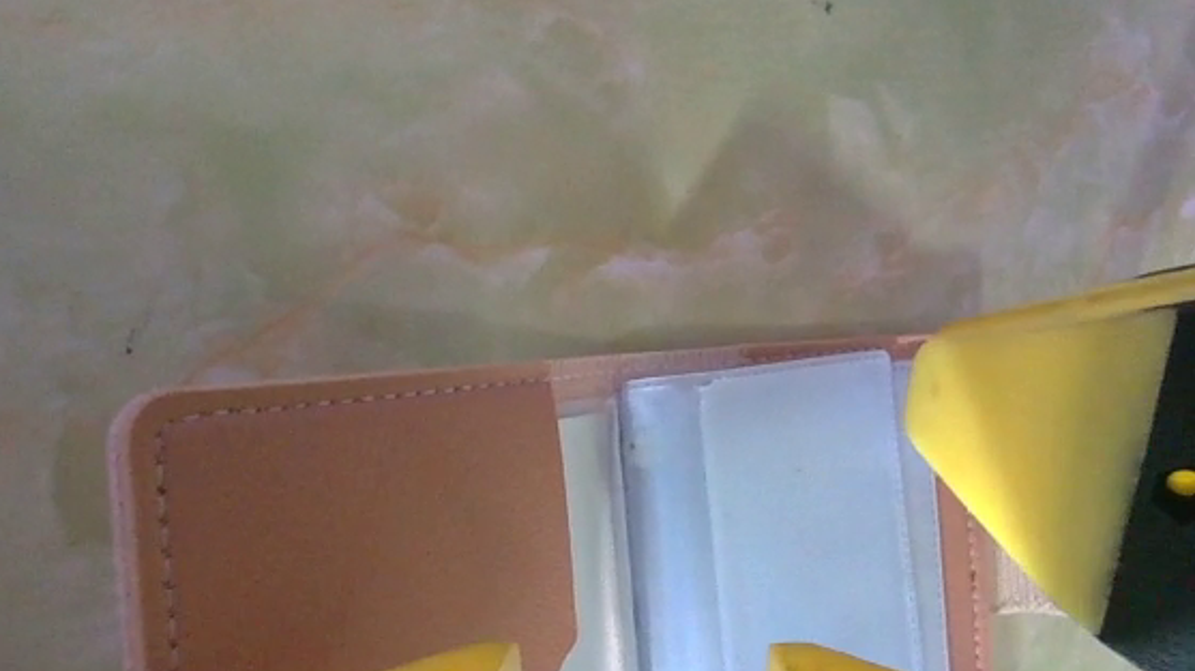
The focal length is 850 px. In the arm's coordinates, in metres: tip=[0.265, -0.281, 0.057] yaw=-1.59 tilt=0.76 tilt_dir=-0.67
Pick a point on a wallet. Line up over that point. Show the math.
Wallet: at (320, 534)
Where the gripper would land: (526, 581)
Error right in the image ~ -0.030 m
Error up in the image ~ 0.008 m
Image right, in the arm's axes = (cos(yaw), sin(yaw)) = (cos(-1.59), sin(-1.59)) = (-0.019, -1.000)
Image up, in the arm's axes = (-sin(yaw), cos(yaw)) = (1.000, -0.019)
Move = error right * image right + error up * image up = -0.030 * (-0.019, -1.000) + 0.008 * (1.000, -0.019) = (0.009, 0.030) m
Goal = tip + move = (0.265, -0.281) + (0.009, 0.030) = (0.274, -0.251) m
Length of the move = sqrt(0.009**2 + 0.030**2) = 0.031 m
Lined up to begin with (within 0.02 m)? 0.031 >= 0.02, so no
